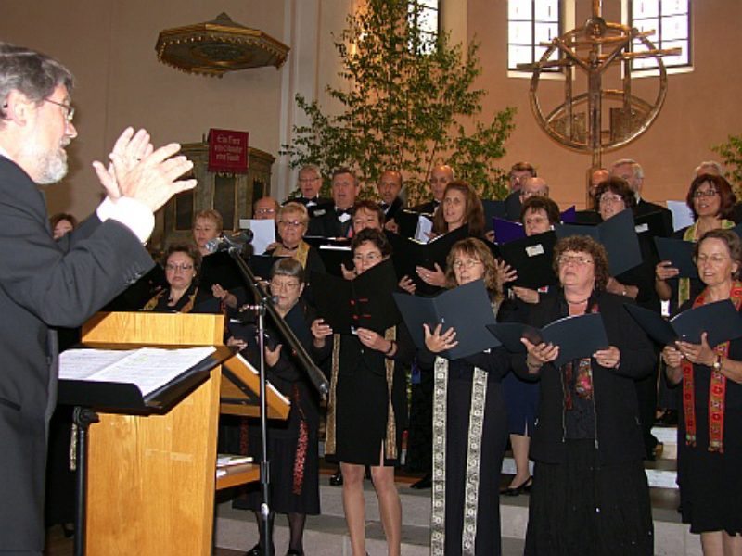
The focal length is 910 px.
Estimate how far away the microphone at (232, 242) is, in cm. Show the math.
Edge pixels: (208, 241), (252, 241)
Real size parallel to the image plane ≈ 14.8 cm
Size in pixels = 252 - 208 = 44 px
Distance from the camera = focal length · real size / size in pixels = 910 · 14.8 / 44 = 306.1 cm
